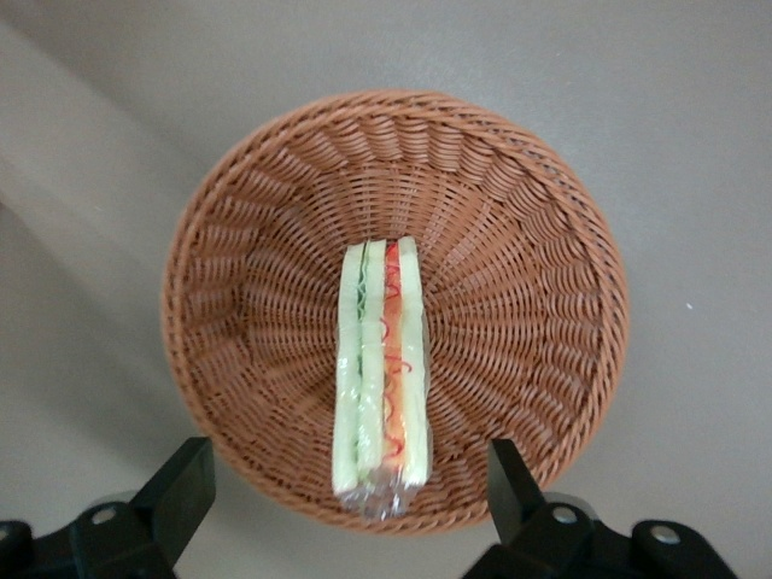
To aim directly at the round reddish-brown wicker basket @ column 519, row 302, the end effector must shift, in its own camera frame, up.
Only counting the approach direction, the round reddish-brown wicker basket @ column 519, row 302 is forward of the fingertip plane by 6.5 inches.
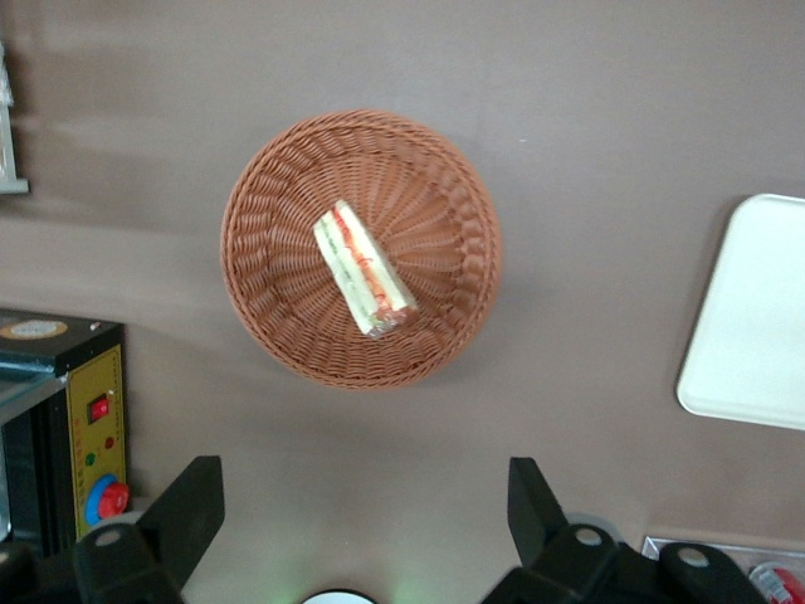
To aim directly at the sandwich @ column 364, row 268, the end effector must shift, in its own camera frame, up.
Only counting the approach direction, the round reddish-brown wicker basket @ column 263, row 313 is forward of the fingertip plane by 15.3 inches.
